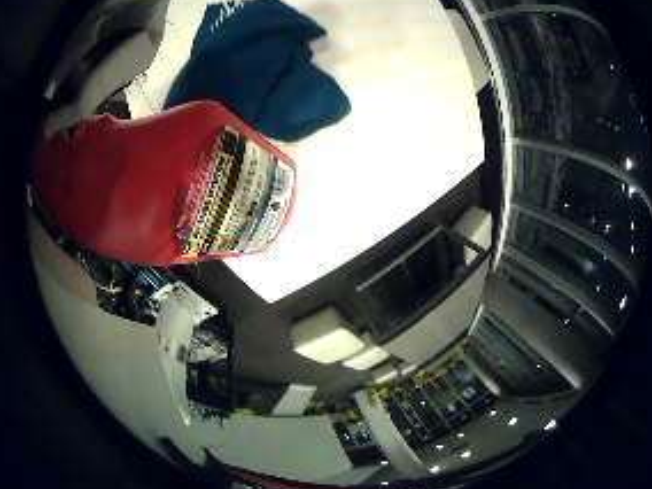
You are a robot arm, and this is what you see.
The camera sees the spot at pixel 334,44 at a depth of 199 mm.
Weighing the spot at pixel 428,249 against the spot at pixel 320,255 for camera distance, the nearer is the spot at pixel 320,255.
Between the spot at pixel 483,304 and the spot at pixel 329,216, the one closer to the camera is the spot at pixel 329,216.
From the viewpoint of this photo, the spot at pixel 462,166 is 454 mm away.
